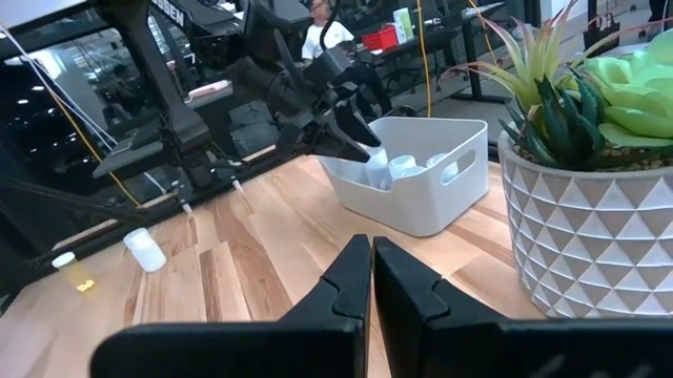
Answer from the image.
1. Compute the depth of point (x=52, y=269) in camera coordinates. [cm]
62.7cm or so.
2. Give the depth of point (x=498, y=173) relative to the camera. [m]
0.440m from the camera.
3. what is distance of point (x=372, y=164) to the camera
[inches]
Estimated at 18.0in.
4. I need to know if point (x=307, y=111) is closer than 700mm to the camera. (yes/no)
Yes
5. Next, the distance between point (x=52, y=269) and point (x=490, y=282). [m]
It comes to 0.751m.
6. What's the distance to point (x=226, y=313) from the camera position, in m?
I'd estimate 0.369m.
